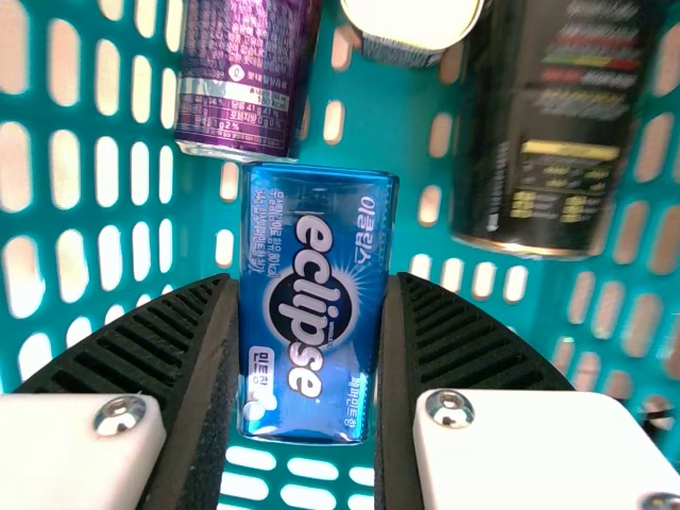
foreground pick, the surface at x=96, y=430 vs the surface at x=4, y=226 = the surface at x=96, y=430
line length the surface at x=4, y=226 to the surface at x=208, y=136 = 0.077 m
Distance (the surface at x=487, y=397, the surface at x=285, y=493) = 0.176 m
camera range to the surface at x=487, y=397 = 0.068 m
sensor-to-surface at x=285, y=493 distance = 0.205 m
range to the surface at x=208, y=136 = 0.169 m
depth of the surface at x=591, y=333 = 0.186 m
